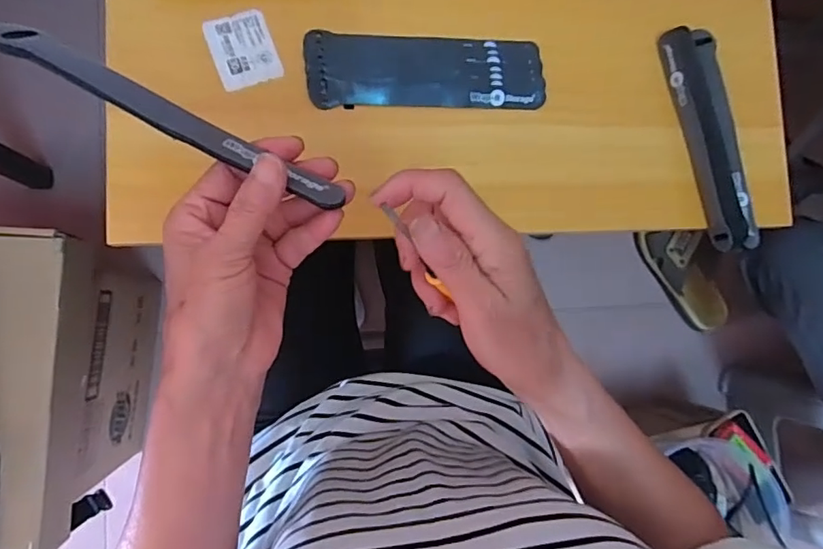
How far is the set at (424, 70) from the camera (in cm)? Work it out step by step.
Opposite edges: (304, 69), (543, 72)
True size ≈ 20.2 cm
Size in the image = √((543 - 304)² + (72 - 69)²) = 239 px
Focal length ≈ 520 px
Depth = focal length × true size / size in the image = 520 × 20.2 / 239 = 43.9 cm
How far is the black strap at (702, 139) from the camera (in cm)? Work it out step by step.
Opposite edges: (682, 27), (737, 251)
True size ≈ 20.7 cm
Size in the image = √((737 - 682)² + (251 - 27)²) = 231 px
Depth = focal length × true size / size in the image = 520 × 20.7 / 231 = 46.6 cm
